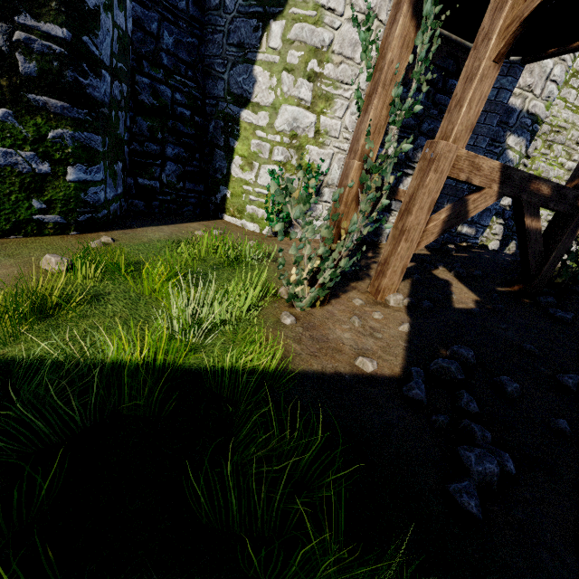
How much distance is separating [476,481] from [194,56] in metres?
9.24

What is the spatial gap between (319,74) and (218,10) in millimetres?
2895

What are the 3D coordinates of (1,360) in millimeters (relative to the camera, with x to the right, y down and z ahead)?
(-2160, 532, 2170)

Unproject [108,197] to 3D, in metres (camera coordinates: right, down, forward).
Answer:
(-3.26, -1.65, 5.20)

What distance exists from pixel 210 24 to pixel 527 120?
27.6 feet

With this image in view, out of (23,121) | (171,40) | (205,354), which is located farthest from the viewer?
(171,40)

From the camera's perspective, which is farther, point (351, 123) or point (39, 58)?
point (351, 123)

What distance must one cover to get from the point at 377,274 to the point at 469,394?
244cm

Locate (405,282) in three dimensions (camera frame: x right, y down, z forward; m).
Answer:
(2.43, -0.14, 6.04)

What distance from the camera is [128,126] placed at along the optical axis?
578cm

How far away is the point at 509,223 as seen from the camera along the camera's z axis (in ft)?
38.7

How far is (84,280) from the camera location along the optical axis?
11.1 feet

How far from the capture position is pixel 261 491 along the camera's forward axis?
174cm

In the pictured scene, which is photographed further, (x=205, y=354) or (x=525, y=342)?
(x=525, y=342)

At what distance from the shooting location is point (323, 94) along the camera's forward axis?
21.0 ft

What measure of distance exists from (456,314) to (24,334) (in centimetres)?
570

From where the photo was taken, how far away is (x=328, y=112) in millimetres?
6586

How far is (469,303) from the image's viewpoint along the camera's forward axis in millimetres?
5441

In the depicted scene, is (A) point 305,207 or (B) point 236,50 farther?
(B) point 236,50

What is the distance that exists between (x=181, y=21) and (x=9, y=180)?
563 centimetres

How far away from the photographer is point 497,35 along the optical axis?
11.9ft

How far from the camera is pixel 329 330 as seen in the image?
3814 mm

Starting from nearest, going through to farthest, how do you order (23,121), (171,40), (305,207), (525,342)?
(305,207) < (23,121) < (525,342) < (171,40)
